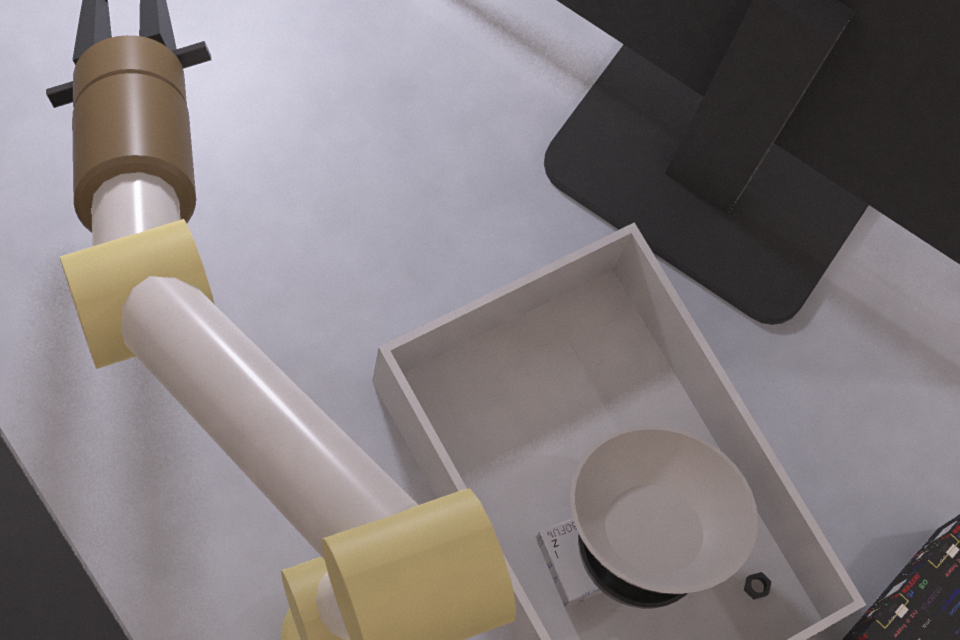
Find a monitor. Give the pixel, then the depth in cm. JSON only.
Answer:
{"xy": [759, 91], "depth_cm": 118.6}

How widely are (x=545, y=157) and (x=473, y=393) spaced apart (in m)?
0.189

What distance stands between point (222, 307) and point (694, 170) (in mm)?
352

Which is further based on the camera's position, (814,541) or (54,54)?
(54,54)

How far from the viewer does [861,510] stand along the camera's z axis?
4.240ft

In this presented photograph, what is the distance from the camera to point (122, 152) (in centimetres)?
99.0

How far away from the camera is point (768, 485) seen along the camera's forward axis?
1239 mm

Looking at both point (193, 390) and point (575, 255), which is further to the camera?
point (575, 255)

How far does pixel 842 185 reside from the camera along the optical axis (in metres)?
1.272

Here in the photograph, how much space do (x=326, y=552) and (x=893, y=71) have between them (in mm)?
531

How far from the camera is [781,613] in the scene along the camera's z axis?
1258 millimetres

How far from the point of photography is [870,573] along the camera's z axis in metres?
1.278

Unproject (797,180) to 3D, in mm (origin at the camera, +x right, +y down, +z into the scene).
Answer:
(236, -104, 1362)

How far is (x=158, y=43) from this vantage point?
1.069 m

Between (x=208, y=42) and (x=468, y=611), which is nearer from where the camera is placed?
(x=468, y=611)

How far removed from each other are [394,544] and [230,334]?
17.6 cm

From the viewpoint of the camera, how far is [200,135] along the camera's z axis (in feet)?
4.367

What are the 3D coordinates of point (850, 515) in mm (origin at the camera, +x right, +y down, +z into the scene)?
(261, 138, 1290)

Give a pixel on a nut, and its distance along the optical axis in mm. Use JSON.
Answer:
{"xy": [763, 580], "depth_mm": 1259}
